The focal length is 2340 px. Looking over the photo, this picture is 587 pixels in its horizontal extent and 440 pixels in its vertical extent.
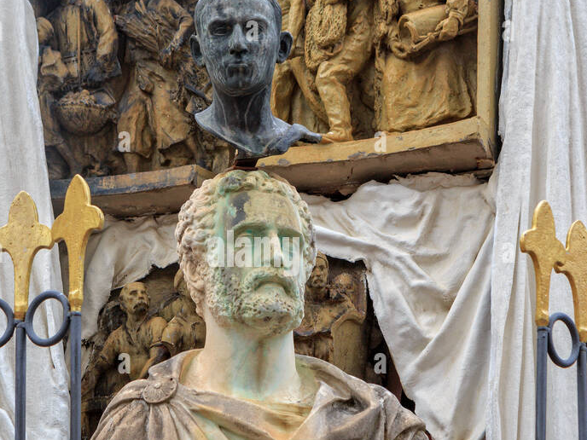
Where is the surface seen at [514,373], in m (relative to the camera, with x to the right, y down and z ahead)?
(0.64, 0.44, 6.72)

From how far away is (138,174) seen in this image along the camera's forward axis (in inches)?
300

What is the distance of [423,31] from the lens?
7.37 m

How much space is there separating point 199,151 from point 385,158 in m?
0.67

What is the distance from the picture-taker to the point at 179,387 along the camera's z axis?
590 cm

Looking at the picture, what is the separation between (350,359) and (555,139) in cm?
93

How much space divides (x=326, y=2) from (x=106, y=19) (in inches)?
31.2

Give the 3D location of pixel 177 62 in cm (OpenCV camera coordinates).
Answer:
(-38, -52, 774)

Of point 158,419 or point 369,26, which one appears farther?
point 369,26

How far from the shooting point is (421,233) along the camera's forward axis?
735cm

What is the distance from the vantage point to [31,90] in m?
7.56

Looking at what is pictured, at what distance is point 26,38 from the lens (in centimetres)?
769

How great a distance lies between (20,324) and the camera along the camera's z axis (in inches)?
195

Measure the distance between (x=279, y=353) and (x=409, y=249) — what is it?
4.74ft

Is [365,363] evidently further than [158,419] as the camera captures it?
Yes

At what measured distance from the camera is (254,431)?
19.0 feet

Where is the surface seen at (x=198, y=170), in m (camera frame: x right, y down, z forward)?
(-0.31, -0.16, 7.52)

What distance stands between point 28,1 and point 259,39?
2.05 m

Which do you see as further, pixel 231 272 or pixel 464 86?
pixel 464 86

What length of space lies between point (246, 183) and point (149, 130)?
6.03 feet

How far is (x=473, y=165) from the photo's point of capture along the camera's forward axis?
24.0ft
